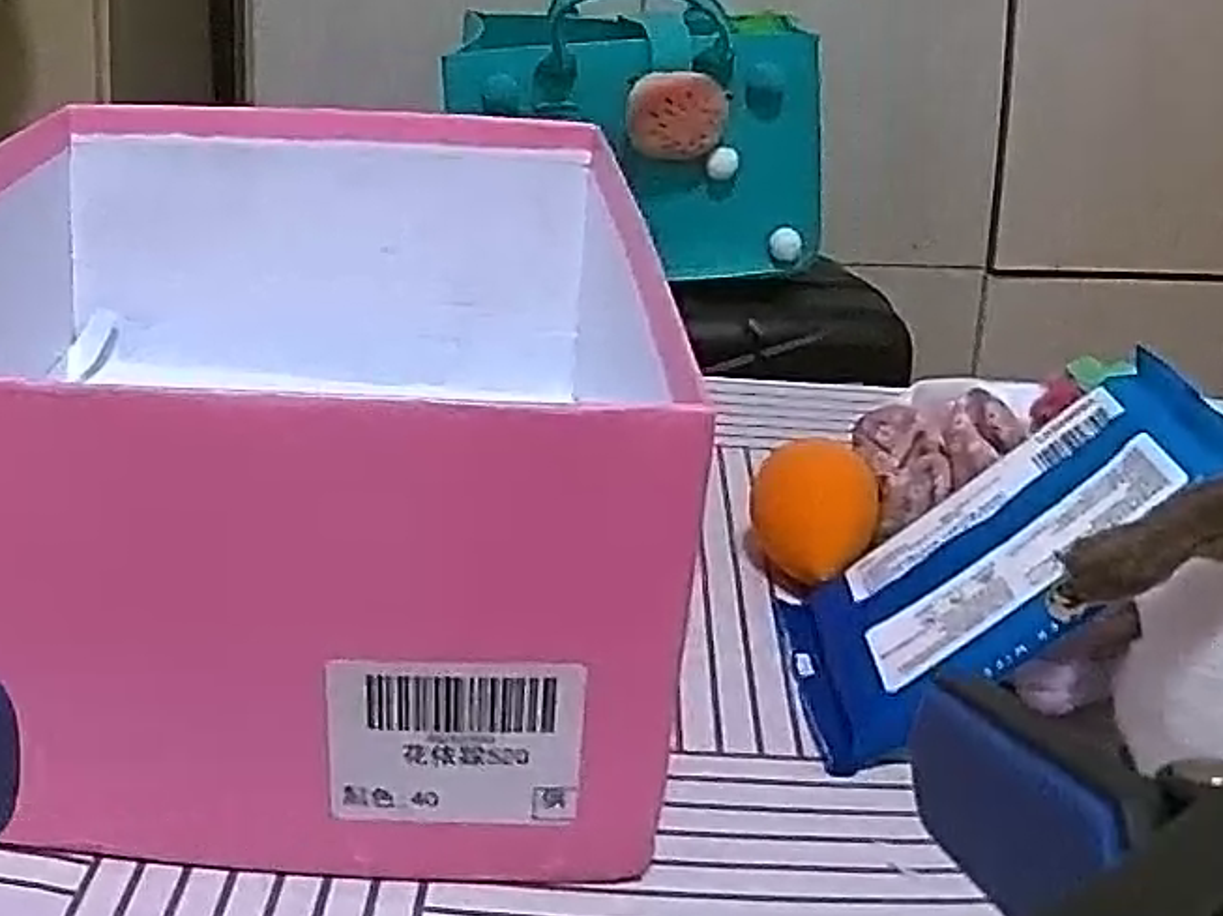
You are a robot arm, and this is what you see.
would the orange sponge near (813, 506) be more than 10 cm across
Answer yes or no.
no

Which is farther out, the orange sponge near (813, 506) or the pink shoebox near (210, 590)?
the orange sponge

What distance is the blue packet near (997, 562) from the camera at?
33.8 cm

